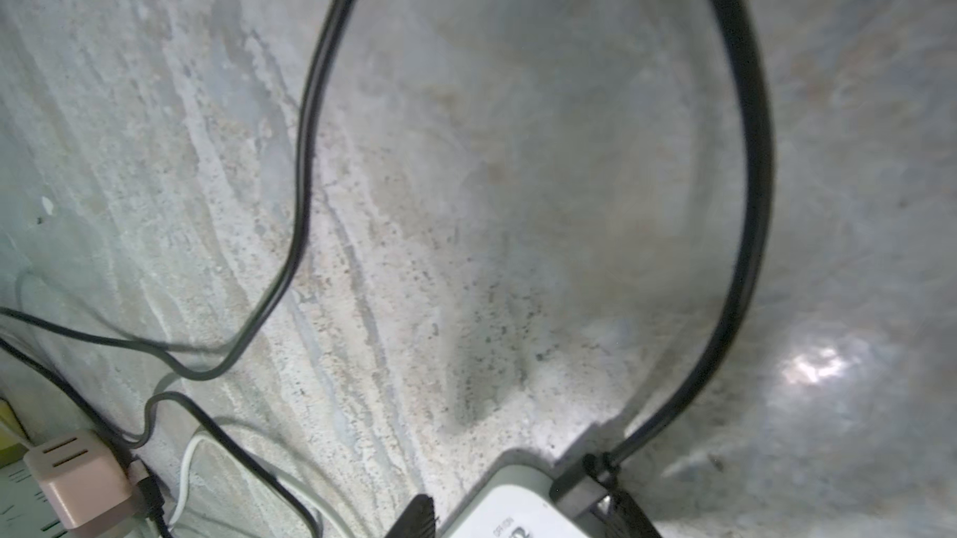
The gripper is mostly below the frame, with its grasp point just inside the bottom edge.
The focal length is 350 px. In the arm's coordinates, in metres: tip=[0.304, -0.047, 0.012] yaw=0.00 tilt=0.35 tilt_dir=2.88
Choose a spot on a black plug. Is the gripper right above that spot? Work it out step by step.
Black plug: pixel (576, 490)
Going straight down, the gripper lands at: (522, 497)
Offset right in the picture ~ 0.014 m
Offset up in the picture ~ 0.008 m
Picture right, in the arm's axes = (cos(yaw), sin(yaw)) = (cos(0.00), sin(0.00)) = (1.000, 0.000)
Picture up, in the arm's axes = (-sin(yaw), cos(yaw)) = (0.000, 1.000)
Move = offset right * picture right + offset up * picture up = 0.014 * (1.000, 0.000) + 0.008 * (0.000, 1.000) = (0.014, 0.008) m
Target = tip + move = (0.304, -0.047) + (0.014, 0.008) = (0.318, -0.039) m
Distance to move = sqrt(0.014**2 + 0.008**2) = 0.016 m
Lined up (within 0.02 m)? 0.016 < 0.02, so yes
